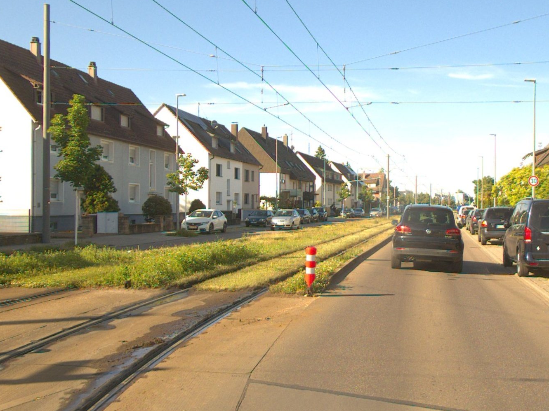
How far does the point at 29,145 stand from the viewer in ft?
130

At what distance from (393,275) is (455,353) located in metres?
8.51

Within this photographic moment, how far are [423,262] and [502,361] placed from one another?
32.0 ft

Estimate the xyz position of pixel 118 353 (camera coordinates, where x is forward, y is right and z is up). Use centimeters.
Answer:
(700, -161, -146)

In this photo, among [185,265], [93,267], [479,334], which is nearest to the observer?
[479,334]

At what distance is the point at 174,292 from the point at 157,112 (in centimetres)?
5944

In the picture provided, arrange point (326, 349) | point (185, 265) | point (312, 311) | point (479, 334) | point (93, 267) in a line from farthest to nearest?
point (93, 267)
point (185, 265)
point (312, 311)
point (479, 334)
point (326, 349)

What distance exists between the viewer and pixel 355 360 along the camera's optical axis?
6788mm

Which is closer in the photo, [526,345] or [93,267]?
[526,345]

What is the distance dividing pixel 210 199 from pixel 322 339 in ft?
202

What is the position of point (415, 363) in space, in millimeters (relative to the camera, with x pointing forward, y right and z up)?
(6744, 1445, -1538)

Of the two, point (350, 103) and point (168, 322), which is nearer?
point (168, 322)

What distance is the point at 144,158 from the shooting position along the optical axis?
178 ft

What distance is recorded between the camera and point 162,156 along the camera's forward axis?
57597mm

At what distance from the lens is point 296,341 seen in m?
7.59

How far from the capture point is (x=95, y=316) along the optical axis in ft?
30.5

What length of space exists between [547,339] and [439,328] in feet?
4.52

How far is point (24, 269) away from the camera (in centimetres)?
1438

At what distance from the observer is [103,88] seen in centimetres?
5633

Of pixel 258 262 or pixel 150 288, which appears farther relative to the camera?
pixel 258 262

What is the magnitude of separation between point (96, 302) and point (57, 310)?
35.0 inches

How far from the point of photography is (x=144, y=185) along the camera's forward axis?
54.3 meters

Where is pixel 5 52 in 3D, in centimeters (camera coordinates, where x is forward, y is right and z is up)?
(4422, -1734, 947)
